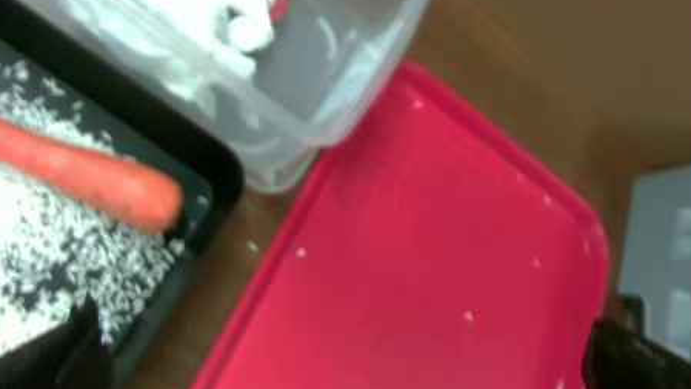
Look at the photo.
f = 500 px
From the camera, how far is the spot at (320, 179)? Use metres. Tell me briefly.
The spot at (320, 179) lies at roughly 0.370 metres from the camera.

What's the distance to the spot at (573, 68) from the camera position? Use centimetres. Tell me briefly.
The camera is separated from the spot at (573, 68) by 53.9 centimetres.

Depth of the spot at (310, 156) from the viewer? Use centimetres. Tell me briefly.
Measured from the camera, the spot at (310, 156) is 36.7 centimetres away.

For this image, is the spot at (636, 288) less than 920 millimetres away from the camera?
Yes.

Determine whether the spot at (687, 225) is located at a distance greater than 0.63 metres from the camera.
No.

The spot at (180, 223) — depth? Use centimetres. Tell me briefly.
The camera sees the spot at (180, 223) at a depth of 31.9 centimetres.

